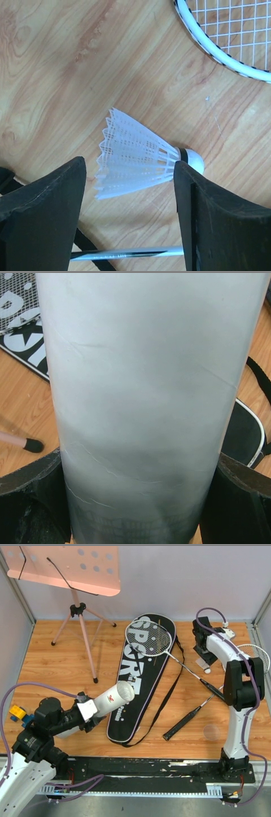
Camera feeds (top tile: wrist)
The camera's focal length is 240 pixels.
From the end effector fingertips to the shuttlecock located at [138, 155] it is 0.017 m.
